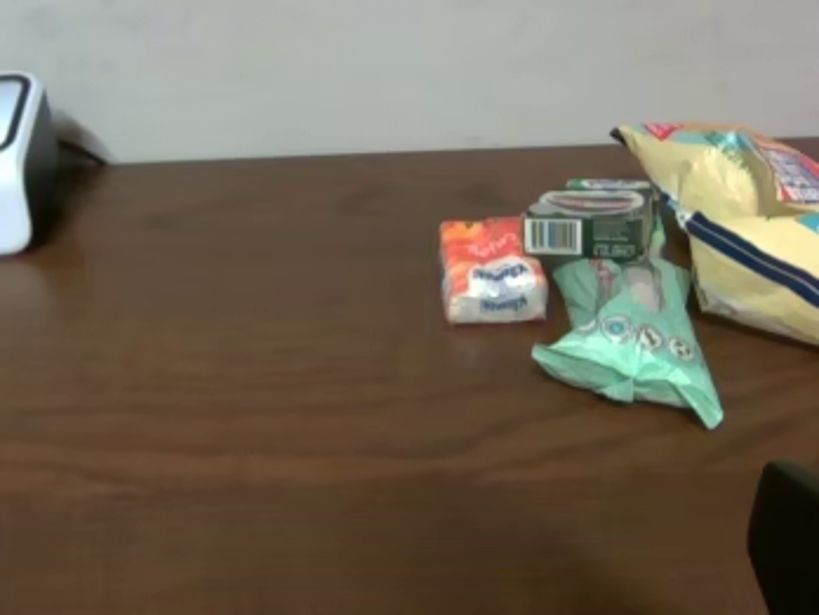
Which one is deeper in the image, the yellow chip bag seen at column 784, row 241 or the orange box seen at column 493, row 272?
The orange box
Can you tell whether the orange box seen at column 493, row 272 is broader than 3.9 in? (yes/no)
No
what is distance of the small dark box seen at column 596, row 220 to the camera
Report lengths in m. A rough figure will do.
0.40 m
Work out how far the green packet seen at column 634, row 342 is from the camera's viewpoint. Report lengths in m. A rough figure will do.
0.34 m
